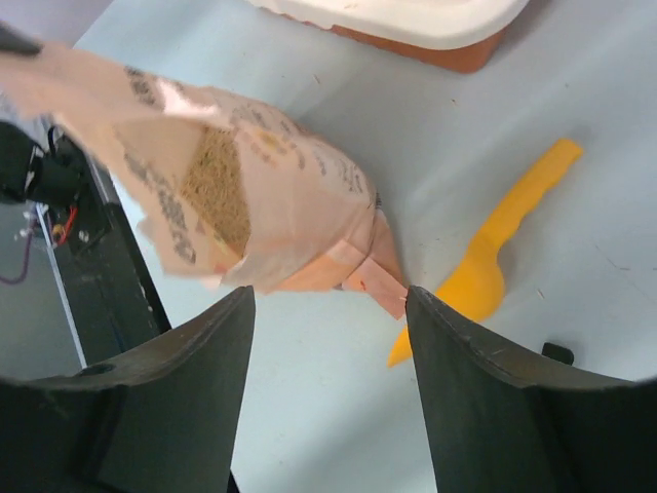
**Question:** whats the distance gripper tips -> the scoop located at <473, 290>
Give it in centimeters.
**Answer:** 18.0cm

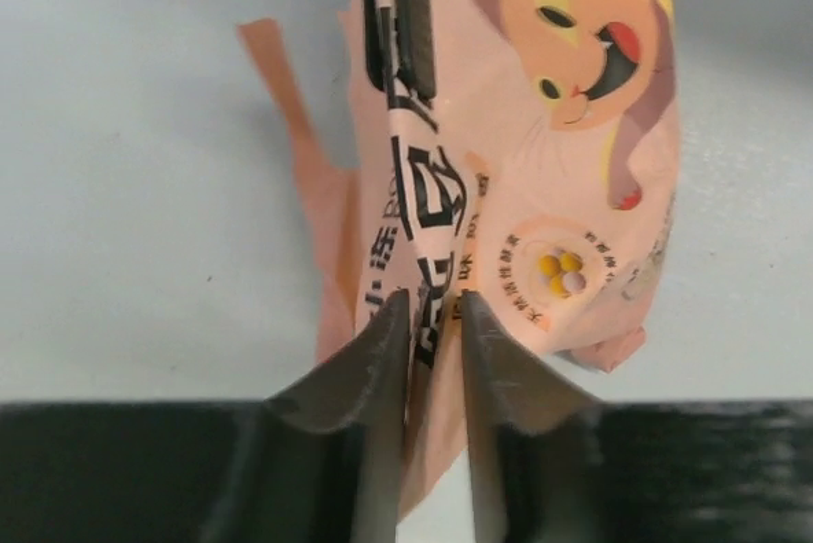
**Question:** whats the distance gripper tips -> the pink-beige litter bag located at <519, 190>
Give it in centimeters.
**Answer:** 4.4cm

